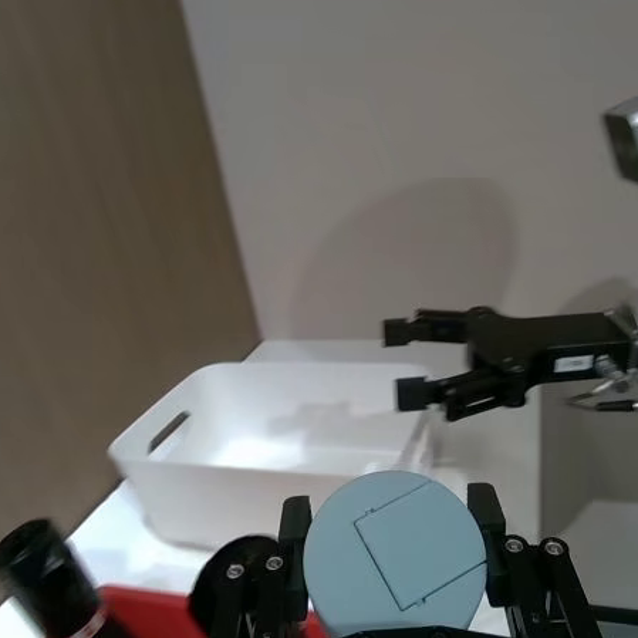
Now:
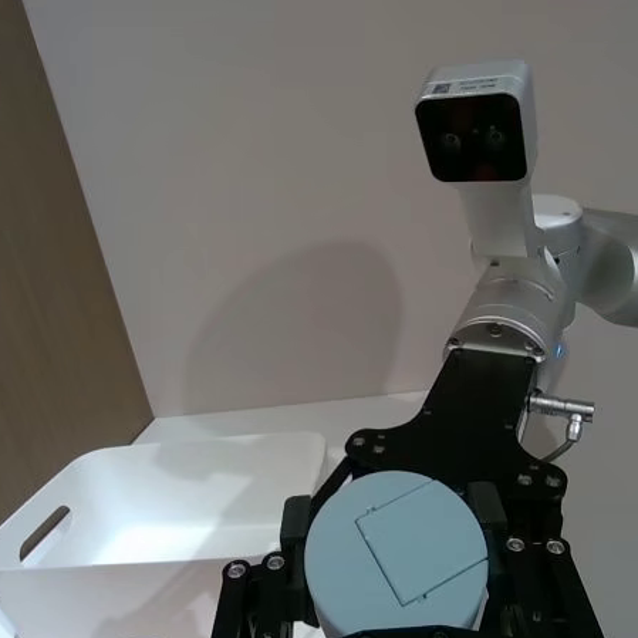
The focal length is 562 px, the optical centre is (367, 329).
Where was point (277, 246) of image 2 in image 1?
[390, 178]
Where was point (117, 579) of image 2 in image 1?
[232, 479]
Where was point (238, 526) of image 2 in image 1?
[334, 448]
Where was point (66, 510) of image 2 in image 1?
[186, 415]
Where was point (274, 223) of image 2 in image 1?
[388, 154]
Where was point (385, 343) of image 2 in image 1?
[492, 282]
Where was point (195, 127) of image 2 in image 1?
[315, 52]
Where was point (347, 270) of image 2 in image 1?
[459, 206]
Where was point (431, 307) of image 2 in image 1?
[543, 249]
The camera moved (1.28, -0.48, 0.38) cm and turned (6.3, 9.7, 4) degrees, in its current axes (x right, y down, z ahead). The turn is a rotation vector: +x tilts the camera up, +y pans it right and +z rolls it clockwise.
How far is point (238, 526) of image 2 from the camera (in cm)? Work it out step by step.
Match in image 1: (334, 448)
Lens distortion: small
Corrected for the turn = (334, 448) rotated by (-6.3, -9.7, -4) degrees = (245, 524)
Parallax in x = 245 - 238 = 7 px, too small to triangulate
Estimated depth ~ 64.6 cm
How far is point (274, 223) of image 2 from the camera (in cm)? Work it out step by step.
Match in image 1: (388, 154)
Lens distortion: small
Corrected for the turn = (388, 154) rotated by (-6.3, -9.7, -4) degrees = (283, 221)
Parallax in x = 283 - 274 = 9 px, too small to triangulate
Estimated depth ~ 81.6 cm
